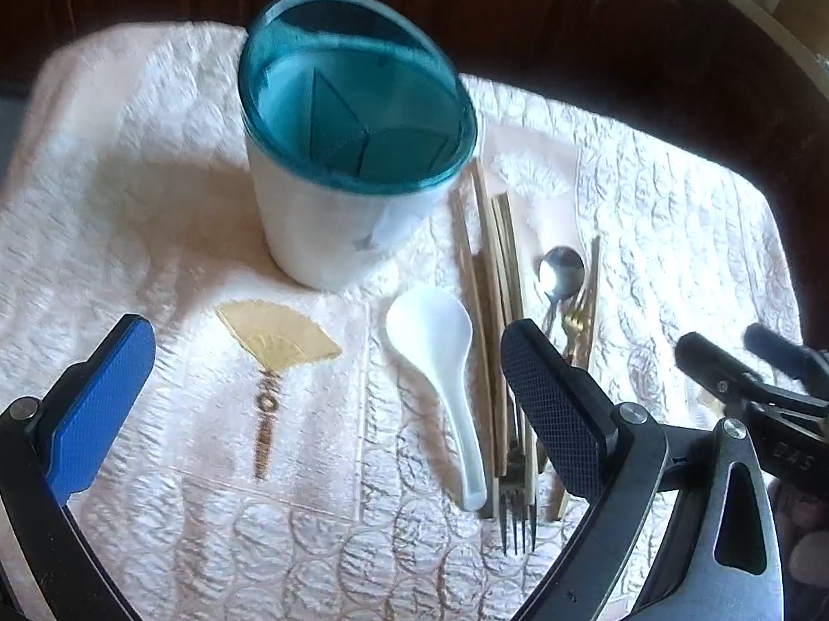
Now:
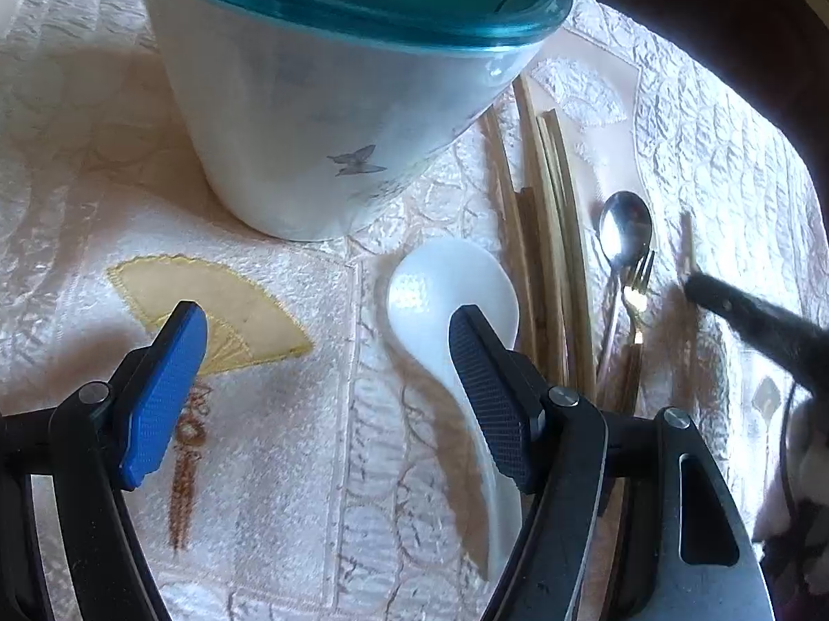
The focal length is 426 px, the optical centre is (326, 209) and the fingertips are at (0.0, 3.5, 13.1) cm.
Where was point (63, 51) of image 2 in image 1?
[160, 161]
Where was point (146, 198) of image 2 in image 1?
[234, 265]
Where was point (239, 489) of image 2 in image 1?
[298, 438]
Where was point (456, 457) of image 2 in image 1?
[435, 420]
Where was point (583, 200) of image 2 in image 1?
[527, 256]
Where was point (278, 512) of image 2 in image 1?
[323, 451]
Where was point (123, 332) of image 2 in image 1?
[226, 346]
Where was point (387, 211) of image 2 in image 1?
[385, 270]
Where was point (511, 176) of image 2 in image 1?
[470, 243]
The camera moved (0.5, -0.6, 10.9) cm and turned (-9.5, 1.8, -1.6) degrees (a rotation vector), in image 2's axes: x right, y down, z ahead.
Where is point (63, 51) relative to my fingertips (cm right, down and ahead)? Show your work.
In image 1: (160, 161)
Lens distortion: too large to triangulate
Depth by eye ≈ 17.8 cm
Right of the camera ≈ -13.6 cm
Down from the camera ≈ -8.2 cm
Offset = (right, down, depth) - fingertips = (-13.6, -8.2, 17.8) - (0.0, 3.5, 13.1) = (-13.6, -11.7, 4.7) cm
If I closed now, would that point be between the fingertips? no
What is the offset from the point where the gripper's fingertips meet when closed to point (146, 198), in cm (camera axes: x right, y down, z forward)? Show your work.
In image 1: (234, 265)
Lens distortion: too large to triangulate
Depth by eye ≈ 16.3 cm
Right of the camera ≈ -7.4 cm
Down from the camera ≈ -0.5 cm
Offset = (right, down, depth) - fingertips = (-7.4, -0.5, 16.3) - (0.0, 3.5, 13.1) = (-7.4, -4.0, 3.2) cm
If I closed now, would that point be between the fingertips? no
